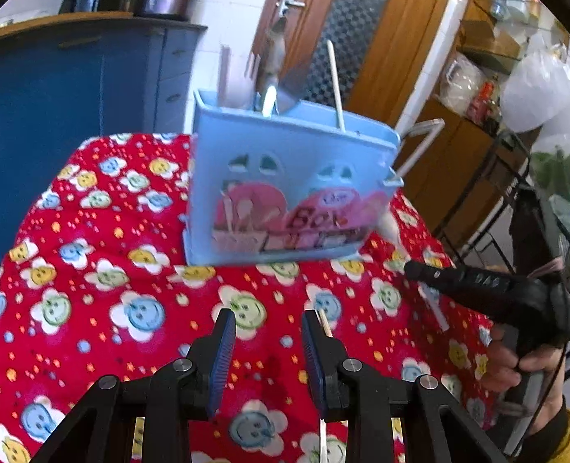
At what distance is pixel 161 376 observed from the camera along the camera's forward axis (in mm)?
63

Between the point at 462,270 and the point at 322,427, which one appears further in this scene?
the point at 462,270

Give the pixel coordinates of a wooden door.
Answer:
(358,30)

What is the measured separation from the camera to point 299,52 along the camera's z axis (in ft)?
3.455

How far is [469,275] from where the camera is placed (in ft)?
0.541

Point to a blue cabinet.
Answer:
[69, 92]

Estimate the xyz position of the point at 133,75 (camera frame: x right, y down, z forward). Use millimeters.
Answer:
(-486, -530, 615)

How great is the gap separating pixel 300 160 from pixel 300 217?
4.9 centimetres

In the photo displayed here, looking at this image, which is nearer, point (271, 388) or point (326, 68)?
point (271, 388)

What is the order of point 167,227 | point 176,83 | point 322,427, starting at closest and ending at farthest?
1. point 322,427
2. point 167,227
3. point 176,83

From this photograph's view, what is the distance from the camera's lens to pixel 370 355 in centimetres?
19.0

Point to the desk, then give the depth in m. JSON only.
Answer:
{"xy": [69, 298], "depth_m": 0.135}

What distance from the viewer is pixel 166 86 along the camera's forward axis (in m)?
0.910

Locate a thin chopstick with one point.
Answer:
[325,323]

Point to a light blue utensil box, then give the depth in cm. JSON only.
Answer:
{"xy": [284, 199], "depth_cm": 17.8}

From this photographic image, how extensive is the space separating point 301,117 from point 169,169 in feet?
0.635

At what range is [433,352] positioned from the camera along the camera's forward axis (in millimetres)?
204

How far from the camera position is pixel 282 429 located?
0.129 m

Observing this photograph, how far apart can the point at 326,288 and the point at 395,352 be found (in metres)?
0.090

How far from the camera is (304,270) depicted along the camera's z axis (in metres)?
0.228

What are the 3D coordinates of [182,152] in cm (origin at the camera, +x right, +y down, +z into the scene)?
(-14.7, -11.7, 33.7)

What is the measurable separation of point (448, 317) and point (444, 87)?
1.201 metres
